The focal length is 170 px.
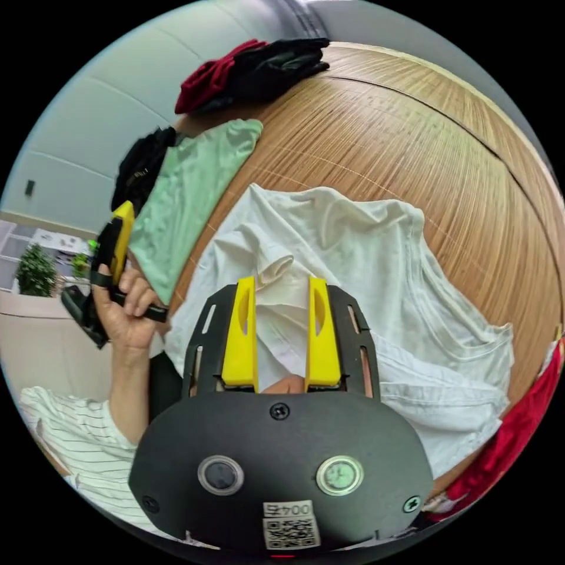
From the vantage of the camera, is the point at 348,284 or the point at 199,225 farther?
the point at 199,225

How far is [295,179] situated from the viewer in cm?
30.9

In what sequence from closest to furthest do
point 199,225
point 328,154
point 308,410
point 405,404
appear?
1. point 308,410
2. point 405,404
3. point 328,154
4. point 199,225

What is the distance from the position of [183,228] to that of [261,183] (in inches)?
9.89

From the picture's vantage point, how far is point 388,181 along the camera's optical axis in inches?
9.43

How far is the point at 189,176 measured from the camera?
0.403m

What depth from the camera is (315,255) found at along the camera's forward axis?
278 millimetres

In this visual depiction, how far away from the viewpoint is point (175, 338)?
36.2 cm

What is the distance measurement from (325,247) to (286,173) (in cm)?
19.7

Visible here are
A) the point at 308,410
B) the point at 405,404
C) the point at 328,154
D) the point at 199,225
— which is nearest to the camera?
the point at 308,410

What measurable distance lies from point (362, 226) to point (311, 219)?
9.3 cm

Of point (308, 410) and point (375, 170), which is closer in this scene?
point (308, 410)

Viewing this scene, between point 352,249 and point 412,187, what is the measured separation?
0.189 meters

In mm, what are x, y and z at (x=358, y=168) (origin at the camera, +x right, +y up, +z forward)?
(161, 238, 261)

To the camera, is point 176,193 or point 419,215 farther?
point 176,193

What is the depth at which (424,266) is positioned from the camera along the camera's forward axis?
0.218 m

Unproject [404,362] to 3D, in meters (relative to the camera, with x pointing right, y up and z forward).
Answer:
(0.215, -0.131, 0.215)

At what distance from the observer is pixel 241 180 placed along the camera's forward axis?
36.1 centimetres

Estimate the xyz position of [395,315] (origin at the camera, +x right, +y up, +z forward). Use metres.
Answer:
(0.197, -0.049, 0.235)

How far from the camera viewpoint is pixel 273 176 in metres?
0.330

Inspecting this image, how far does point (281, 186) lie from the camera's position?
1.046ft

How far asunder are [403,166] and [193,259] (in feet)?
1.743

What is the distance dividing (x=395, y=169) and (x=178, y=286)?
0.584 m
